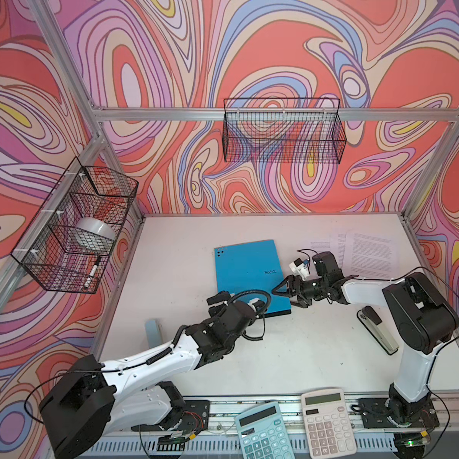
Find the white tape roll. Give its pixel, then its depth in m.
(101, 227), 0.756 m
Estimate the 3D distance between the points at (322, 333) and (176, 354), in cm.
51.9
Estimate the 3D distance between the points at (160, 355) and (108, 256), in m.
0.396
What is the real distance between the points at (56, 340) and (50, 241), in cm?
28.4
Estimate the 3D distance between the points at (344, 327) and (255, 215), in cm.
62.0
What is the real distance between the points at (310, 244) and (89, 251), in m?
0.766
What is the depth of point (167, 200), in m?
1.220
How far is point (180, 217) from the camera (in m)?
1.279
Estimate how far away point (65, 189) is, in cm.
77.0
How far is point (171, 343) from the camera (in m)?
0.546
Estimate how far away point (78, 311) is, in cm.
85.7
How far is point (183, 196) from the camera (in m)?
1.204
